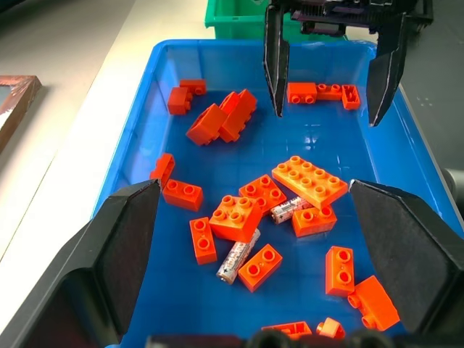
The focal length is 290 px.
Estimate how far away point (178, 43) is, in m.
0.288
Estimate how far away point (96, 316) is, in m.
0.062
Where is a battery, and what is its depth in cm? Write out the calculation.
Position in the image: (280, 213)
Edge pixels: (272, 217), (306, 201)
Size in pixels = √((306 - 272)² + (217 - 201)²) = 38 px
Physical size ≈ 3.0 cm
Depth = focal length · physical size / size in pixels = 290 · 3.0 / 38 = 22.9 cm
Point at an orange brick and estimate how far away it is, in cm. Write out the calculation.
Position in the image: (266, 261)
Edge pixels: (243, 283), (276, 251)
Size in pixels = √((276 - 243)² + (283 - 251)²) = 46 px
Physical size ≈ 3.1 cm
Depth = focal length · physical size / size in pixels = 290 · 3.1 / 46 = 19.5 cm
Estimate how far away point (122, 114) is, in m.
0.306
